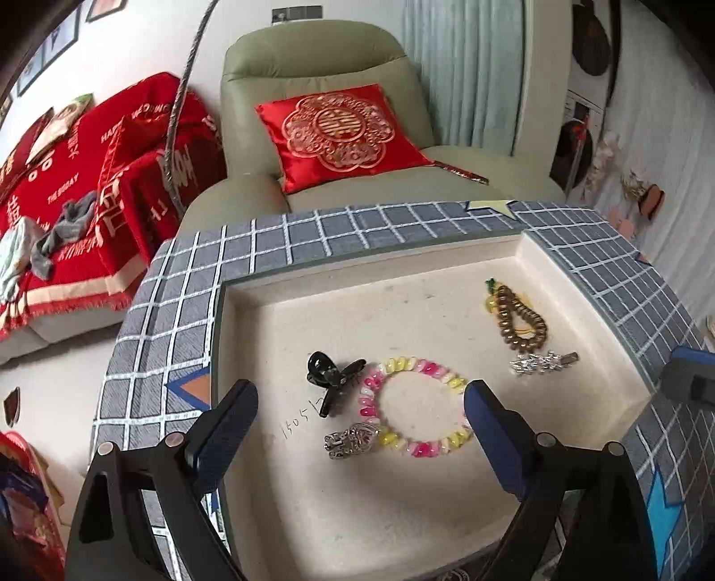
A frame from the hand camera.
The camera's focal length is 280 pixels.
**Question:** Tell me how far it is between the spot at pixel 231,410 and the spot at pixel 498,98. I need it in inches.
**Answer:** about 42 inches

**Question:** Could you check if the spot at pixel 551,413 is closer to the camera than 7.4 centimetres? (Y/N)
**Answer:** N

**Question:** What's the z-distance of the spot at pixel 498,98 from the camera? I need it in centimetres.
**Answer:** about 66 centimetres

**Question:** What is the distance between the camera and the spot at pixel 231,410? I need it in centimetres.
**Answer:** about 9 centimetres

